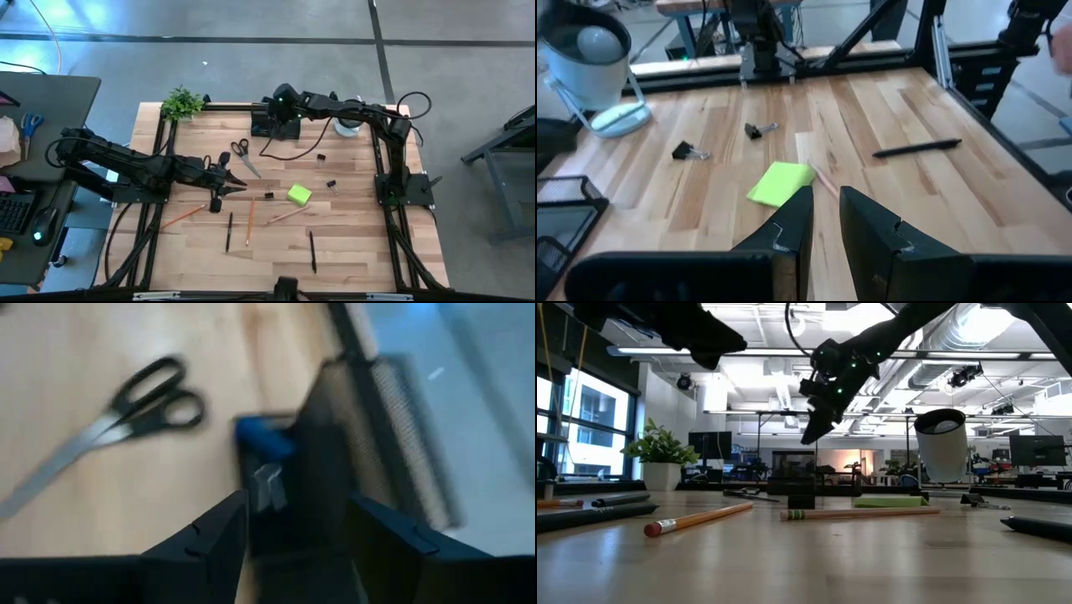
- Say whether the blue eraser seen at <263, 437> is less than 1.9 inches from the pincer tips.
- No.
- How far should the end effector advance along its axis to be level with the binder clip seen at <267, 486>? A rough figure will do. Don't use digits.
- Four inches.
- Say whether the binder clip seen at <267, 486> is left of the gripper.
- Yes.
